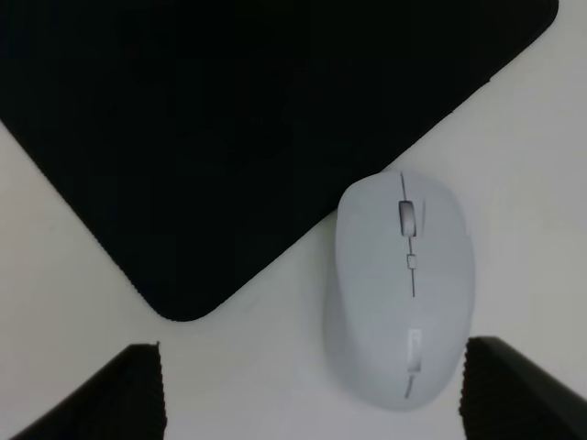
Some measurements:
Question: From where the camera sits, does the spot at pixel [469, 420] lie nearer than the mouse at [401, 289]? (Y/N)
Answer: Y

Question: The spot at pixel [153, 132] — depth?
Answer: 241 millimeters

Question: How far does the spot at pixel [320, 391] lie from the point of view of this shot?
Answer: 254 millimeters

Question: Under 100 millimeters from the camera, the spot at pixel [294, 410]? (Y/N)
Answer: N

Question: How far from the camera would you say the spot at pixel [378, 228] is?
Answer: 237 millimeters

Question: Estimate the true distance between the mouse at [401, 289] and the spot at pixel [320, 391].
Answer: 65 millimeters

Question: Depth reading at the spot at pixel [142, 214]?
Answer: 241 millimeters

